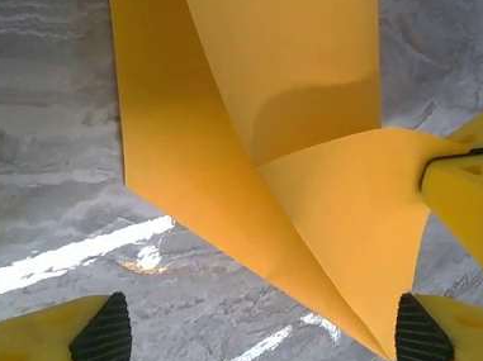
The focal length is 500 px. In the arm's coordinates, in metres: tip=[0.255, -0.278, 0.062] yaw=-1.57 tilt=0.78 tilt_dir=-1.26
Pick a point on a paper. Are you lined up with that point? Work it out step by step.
Paper: at (250, 20)
Spot straight below the gripper: (129, 237)
Gap right in the picture: about 0.040 m
Gap up in the picture: about 0.055 m
Picture right, in the arm's axes = (cos(yaw), sin(yaw)) = (cos(-1.57), sin(-1.57)) = (0.001, -1.000)
Picture up, in the arm's axes = (-sin(yaw), cos(yaw)) = (1.000, 0.001)
Move = gap right * picture right + gap up * picture up = 0.040 * (0.001, -1.000) + 0.055 * (1.000, 0.001) = (0.055, -0.040) m
Target = tip + move = (0.255, -0.278) + (0.055, -0.040) = (0.310, -0.318) m
Distance to move = sqrt(0.055^2 + (-0.040)^2) = 0.068 m
Lined up (within 0.02 m)? 0.068 >= 0.02, so no
